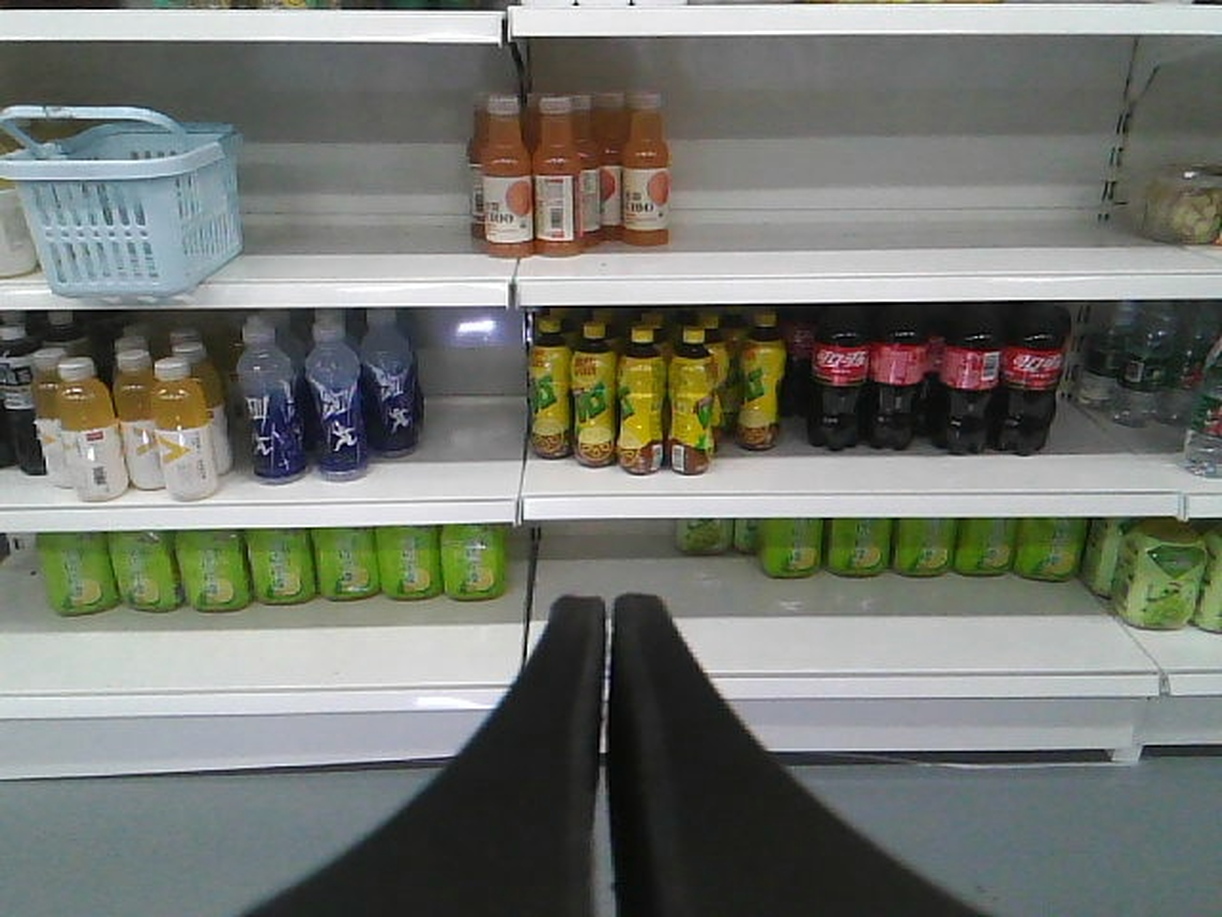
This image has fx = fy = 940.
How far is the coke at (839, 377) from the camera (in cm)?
113.1
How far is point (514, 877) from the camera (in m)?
0.06
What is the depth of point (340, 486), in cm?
114.1
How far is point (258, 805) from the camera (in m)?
1.30
